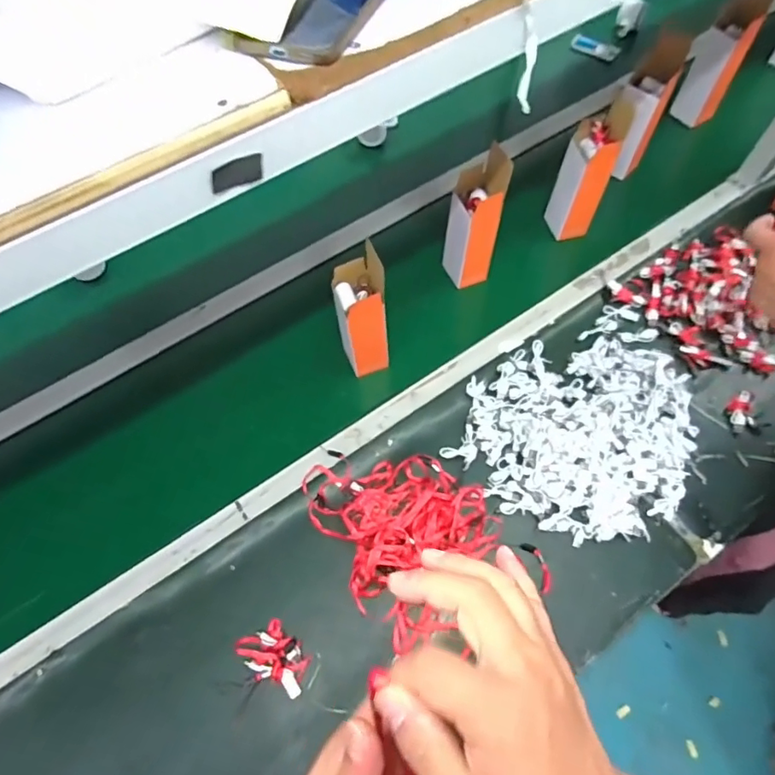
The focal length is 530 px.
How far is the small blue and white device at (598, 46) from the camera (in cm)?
120.1
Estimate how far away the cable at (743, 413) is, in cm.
80.0
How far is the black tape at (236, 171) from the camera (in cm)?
35.8
